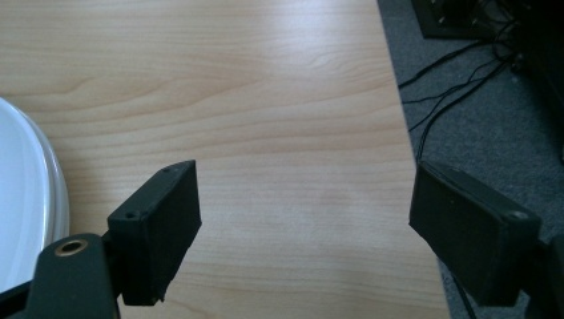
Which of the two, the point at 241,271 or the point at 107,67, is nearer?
the point at 241,271

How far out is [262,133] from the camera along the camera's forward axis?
168 millimetres

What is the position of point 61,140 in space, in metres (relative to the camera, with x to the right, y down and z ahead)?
(-0.127, -0.011, 0.166)

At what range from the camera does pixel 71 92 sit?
0.183 metres

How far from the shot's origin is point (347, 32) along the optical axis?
21.0cm

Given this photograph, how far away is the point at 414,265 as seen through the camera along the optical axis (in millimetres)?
132

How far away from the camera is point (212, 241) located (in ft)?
0.453

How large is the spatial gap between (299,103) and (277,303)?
0.112 metres

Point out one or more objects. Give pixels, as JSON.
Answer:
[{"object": "plate", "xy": [25, 193]}]

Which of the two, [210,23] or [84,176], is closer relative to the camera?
[84,176]

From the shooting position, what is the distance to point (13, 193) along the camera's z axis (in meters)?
0.139

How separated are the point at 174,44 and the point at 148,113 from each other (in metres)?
0.061

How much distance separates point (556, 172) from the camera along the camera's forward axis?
930 millimetres

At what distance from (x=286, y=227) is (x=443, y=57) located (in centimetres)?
132.4

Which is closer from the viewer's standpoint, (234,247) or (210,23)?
(234,247)

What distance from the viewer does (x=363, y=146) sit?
0.163 meters

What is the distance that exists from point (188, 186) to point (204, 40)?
0.153 meters

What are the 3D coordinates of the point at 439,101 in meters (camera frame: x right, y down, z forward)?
(0.592, -0.216, 1.078)
